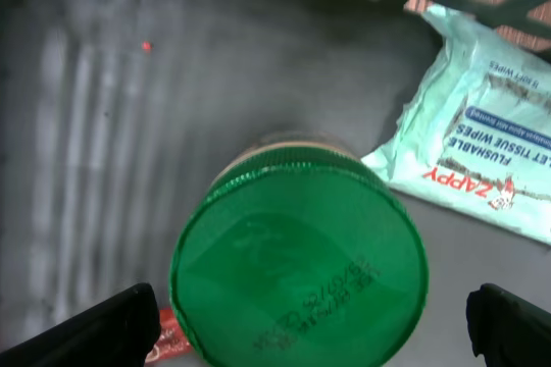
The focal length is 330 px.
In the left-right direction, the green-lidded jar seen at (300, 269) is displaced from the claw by 3 millimeters to the left.
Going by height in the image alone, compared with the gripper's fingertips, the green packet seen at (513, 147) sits higher.
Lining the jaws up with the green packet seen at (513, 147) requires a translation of 81 millimeters to the right and 26 millimeters up.
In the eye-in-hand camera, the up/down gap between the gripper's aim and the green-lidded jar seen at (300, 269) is 21 millimeters up.
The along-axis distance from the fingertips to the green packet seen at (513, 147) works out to 57 millimeters.
